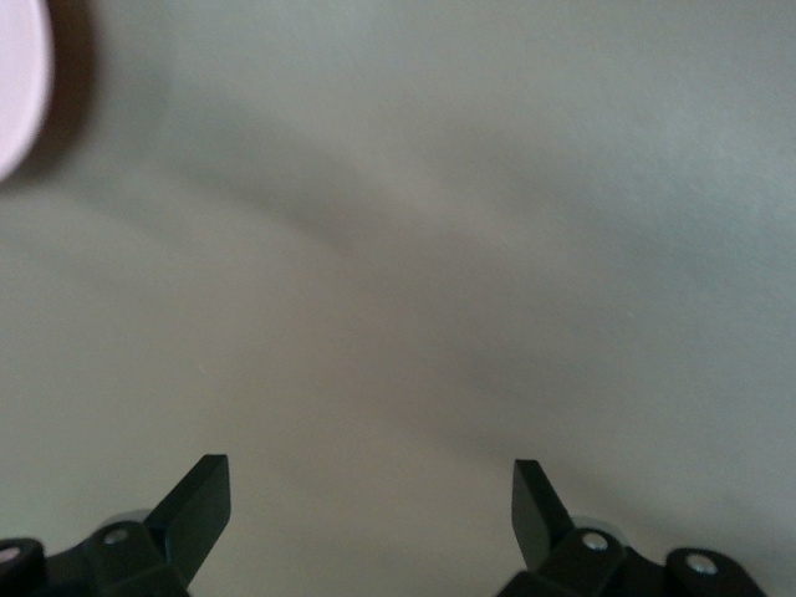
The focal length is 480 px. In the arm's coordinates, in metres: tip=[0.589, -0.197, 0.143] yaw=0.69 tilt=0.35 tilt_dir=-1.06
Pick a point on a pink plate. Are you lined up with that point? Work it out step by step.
Pink plate: pixel (26, 36)
Spot straight below the gripper: (399, 304)
Gap right in the picture ≈ -0.173 m
Gap up in the picture ≈ 0.148 m
Picture right, in the arm's axes = (cos(yaw), sin(yaw)) = (cos(0.69), sin(0.69)) = (0.771, 0.637)
Picture up, in the arm's axes = (-sin(yaw), cos(yaw)) = (-0.637, 0.771)
Move = gap right × picture right + gap up × picture up = -0.173 × (0.771, 0.637) + 0.148 × (-0.637, 0.771) = (-0.228, 0.004) m
New position = tip + move = (0.589, -0.197) + (-0.228, 0.004) = (0.361, -0.193) m
Distance to move = √((-0.228)² + 0.004²) = 0.228 m
Lined up (within 0.02 m)? 0.228 ≥ 0.02, so no
